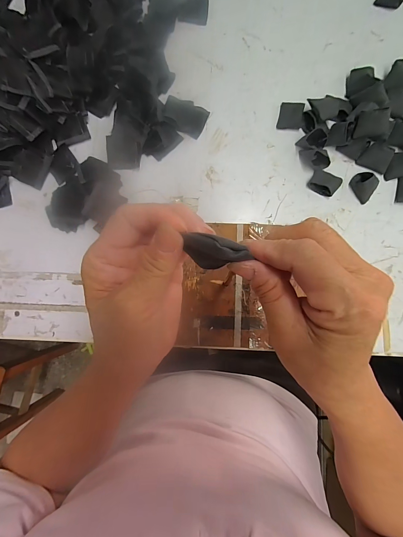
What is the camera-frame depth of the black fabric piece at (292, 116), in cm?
40.3
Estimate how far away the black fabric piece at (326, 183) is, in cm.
38.9
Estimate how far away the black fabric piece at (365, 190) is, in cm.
38.0
